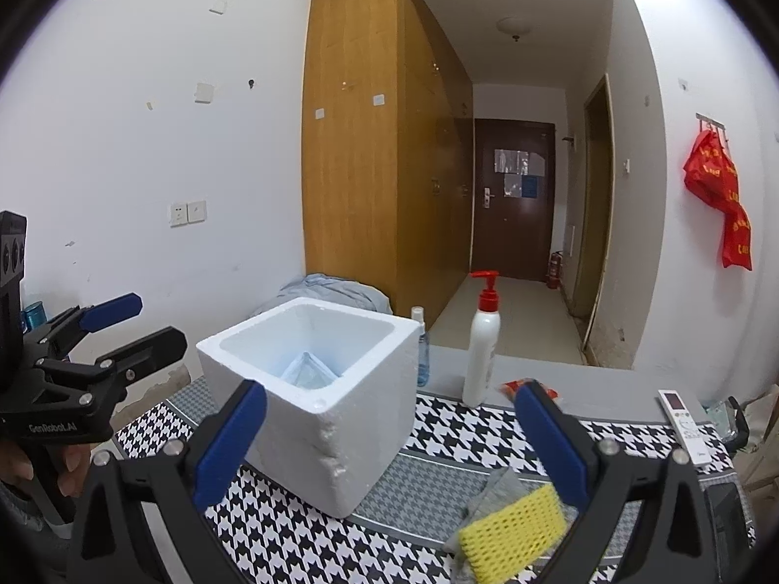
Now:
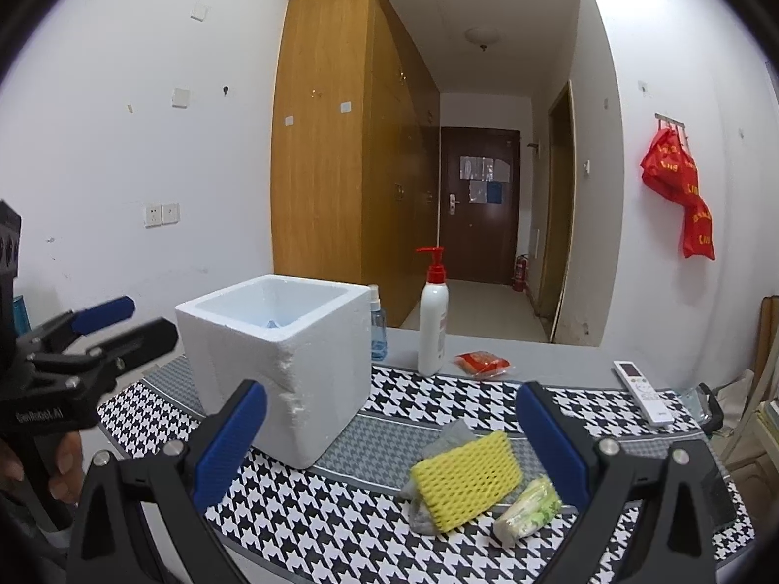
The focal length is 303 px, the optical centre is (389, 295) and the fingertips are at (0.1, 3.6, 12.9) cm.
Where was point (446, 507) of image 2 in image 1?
[491, 568]
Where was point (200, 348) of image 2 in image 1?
[225, 390]
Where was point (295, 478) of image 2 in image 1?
[332, 528]
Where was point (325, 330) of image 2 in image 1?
[372, 384]
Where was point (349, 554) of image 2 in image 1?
out of view
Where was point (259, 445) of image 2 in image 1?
[293, 489]
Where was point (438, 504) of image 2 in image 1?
[484, 565]
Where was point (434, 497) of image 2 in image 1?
[480, 559]
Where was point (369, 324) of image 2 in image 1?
[416, 358]
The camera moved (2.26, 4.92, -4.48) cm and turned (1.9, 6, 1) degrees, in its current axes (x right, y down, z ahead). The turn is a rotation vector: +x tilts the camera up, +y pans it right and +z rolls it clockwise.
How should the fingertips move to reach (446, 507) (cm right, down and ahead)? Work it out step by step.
Match in image 1: (491, 568)
Lens distortion: too large to triangulate
Depth ~ 20.2 cm
Right of the camera ~ 4.7 cm
Down from the camera ~ 17.6 cm
Offset = (right, down, depth) - fingertips = (4.7, 17.6, 20.2) - (0.1, 3.6, 12.9) = (4.6, 14.0, 7.3) cm
Between the fingers? no
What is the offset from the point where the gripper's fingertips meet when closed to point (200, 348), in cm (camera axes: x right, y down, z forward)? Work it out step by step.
Match in image 1: (225, 390)
Lens distortion: too large to triangulate
Depth ~ 27.2 cm
Right of the camera ~ -20.1 cm
Down from the camera ~ 5.5 cm
Offset = (right, down, depth) - fingertips = (-20.1, 5.5, 27.2) - (0.1, 3.6, 12.9) = (-20.2, 1.9, 14.3) cm
Between the fingers? no
